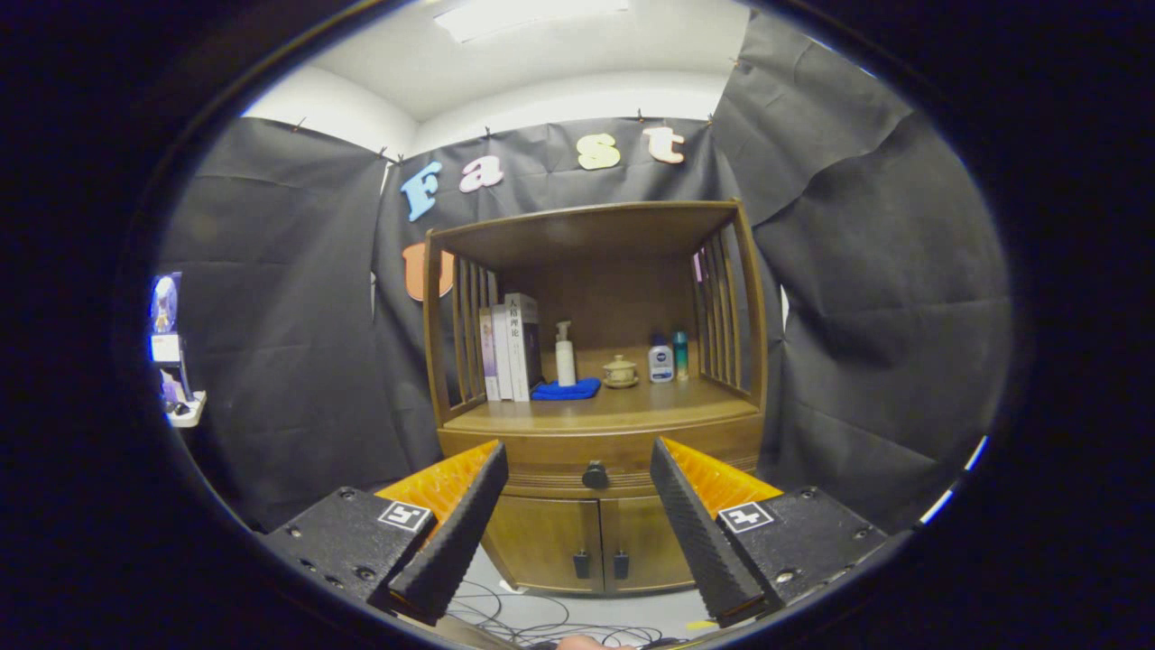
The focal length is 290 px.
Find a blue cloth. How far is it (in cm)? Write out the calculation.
Location: (583, 389)
Endpoints: (531, 395), (599, 386)
Apparent span = sqrt((599 - 531)**2 + (395 - 386)**2) = 69 px
Real span ~ 15.3 cm
Distance from the camera = focal length * real span / apparent span = 290 * 15.3 / 69 = 64.3 cm
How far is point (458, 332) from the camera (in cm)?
53.8
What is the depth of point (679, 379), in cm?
70.8
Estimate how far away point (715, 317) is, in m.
0.584
